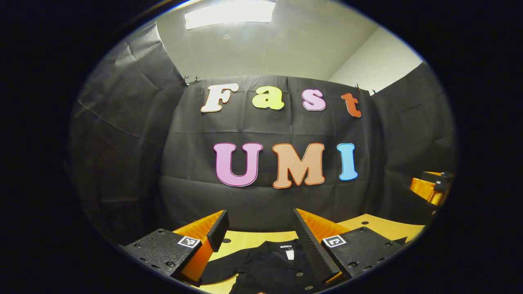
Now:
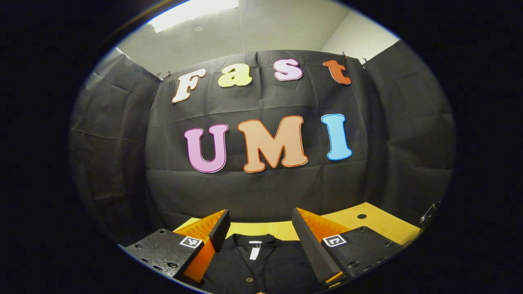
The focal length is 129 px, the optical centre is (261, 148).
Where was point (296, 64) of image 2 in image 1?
[321, 96]
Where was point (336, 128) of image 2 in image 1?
[347, 155]
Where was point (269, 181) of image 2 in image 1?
[292, 196]
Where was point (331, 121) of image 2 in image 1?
[344, 149]
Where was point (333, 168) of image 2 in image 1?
[343, 187]
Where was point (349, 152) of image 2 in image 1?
[356, 174]
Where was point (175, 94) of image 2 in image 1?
[205, 104]
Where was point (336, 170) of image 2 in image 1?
[345, 189]
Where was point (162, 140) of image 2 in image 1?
[185, 148]
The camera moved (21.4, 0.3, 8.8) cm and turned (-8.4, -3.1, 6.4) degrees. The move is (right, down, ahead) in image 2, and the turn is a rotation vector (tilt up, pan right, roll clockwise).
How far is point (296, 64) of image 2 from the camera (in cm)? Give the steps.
Same point in image 1: (321, 96)
Lens distortion: too large to triangulate
Estimated depth ≈ 67.7 cm
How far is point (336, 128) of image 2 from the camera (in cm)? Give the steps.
Same point in image 1: (347, 155)
Lens distortion: too large to triangulate
Estimated depth ≈ 60.1 cm
